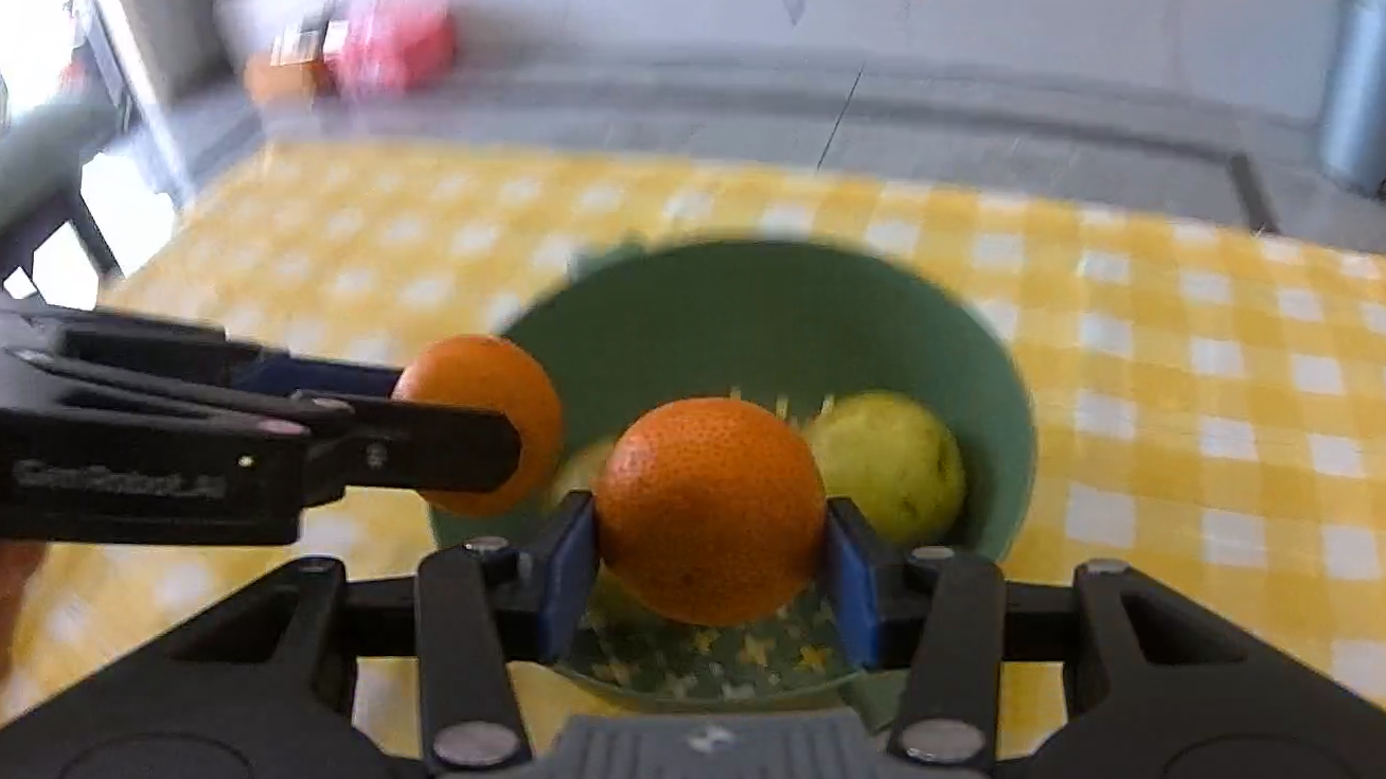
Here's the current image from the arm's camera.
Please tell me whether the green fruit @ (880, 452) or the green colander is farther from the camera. I'd go with the green colander.
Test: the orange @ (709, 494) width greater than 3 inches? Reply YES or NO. NO
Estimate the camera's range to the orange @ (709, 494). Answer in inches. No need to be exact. Around 5 inches.
